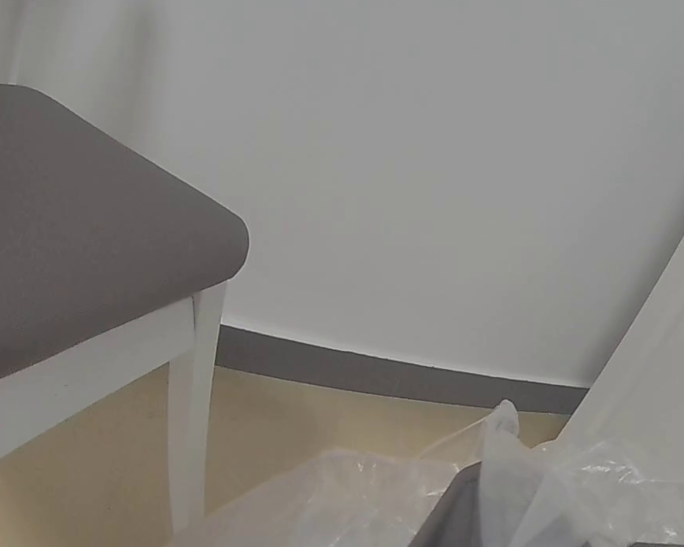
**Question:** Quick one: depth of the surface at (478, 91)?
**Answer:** 0.566 m

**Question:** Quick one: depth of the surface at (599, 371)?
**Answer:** 0.840 m

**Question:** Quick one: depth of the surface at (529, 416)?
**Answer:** 0.858 m

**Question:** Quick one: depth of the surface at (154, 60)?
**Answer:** 0.555 m

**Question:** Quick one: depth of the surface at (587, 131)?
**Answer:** 0.583 m

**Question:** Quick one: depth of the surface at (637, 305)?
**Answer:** 0.756 m

